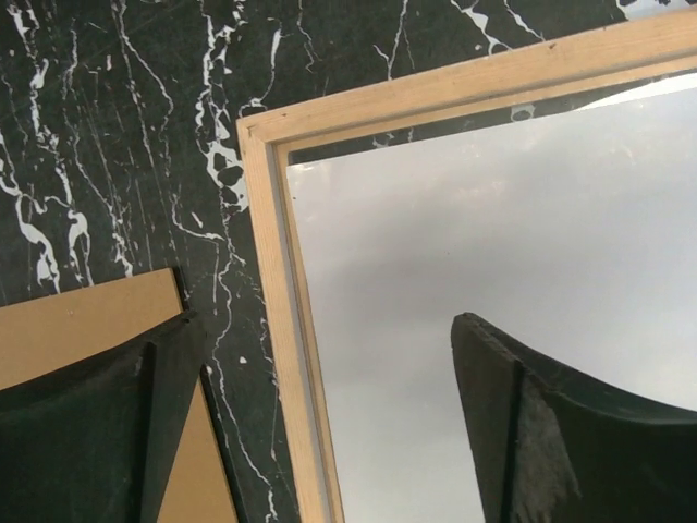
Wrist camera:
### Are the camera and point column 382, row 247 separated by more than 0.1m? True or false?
True.

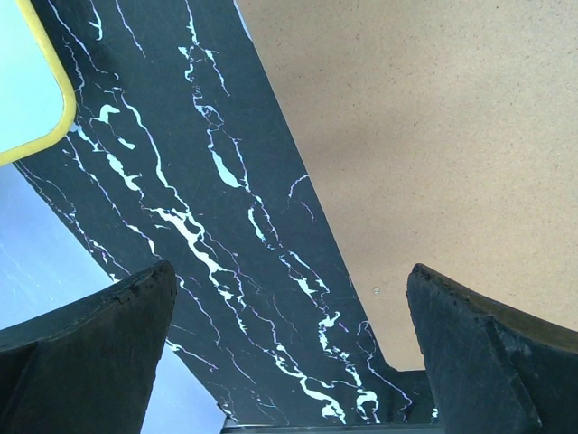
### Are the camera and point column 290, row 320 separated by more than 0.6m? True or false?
False.

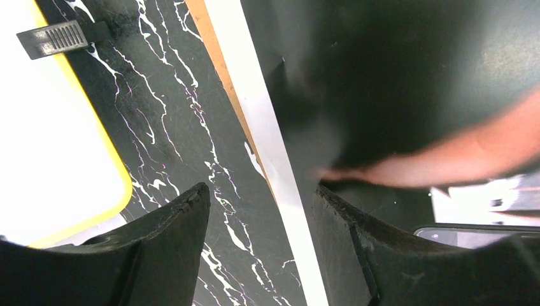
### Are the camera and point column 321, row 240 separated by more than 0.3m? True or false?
False.

